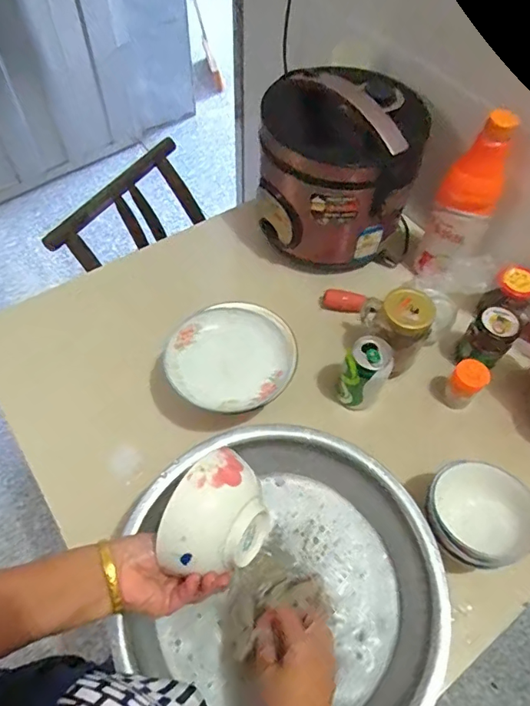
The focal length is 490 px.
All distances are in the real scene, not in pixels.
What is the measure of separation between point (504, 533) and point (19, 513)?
3.779ft

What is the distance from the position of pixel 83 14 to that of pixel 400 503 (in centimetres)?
198.7

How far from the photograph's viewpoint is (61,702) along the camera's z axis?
33.9 centimetres

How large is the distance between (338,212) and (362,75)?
0.25 meters

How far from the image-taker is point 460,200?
0.75 meters

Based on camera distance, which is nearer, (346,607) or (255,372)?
(346,607)

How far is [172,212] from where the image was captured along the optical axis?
6.368 feet

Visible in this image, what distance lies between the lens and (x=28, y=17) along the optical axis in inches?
66.76

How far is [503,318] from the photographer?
72.5cm

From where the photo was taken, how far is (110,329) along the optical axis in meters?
0.92

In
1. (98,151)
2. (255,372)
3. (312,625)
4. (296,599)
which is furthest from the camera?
(98,151)

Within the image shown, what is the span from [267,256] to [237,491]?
1.846ft

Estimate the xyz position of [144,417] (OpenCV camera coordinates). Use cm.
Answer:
(-23.4, 12.5, 94.5)

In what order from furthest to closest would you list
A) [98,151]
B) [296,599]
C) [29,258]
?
[98,151] > [29,258] > [296,599]

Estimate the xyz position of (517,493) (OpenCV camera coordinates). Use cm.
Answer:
(30.0, 16.8, 58.2)

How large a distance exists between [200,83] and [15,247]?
1325 mm

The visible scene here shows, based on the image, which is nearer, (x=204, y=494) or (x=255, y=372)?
(x=204, y=494)

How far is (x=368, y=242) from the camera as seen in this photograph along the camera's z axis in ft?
2.69

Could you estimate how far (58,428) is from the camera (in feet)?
2.95

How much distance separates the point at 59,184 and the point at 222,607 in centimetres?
191.3

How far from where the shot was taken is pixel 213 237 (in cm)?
93.3

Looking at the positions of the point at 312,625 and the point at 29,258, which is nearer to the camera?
the point at 312,625

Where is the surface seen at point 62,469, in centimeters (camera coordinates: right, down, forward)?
(-36.9, 21.2, 89.2)
